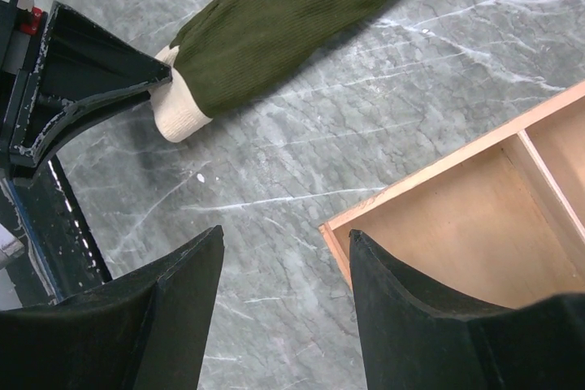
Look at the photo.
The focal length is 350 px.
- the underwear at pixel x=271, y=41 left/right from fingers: Left by 0.012 meters
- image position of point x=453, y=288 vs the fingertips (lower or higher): Lower
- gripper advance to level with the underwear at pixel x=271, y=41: 0.149 meters
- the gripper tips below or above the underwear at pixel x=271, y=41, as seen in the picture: Below
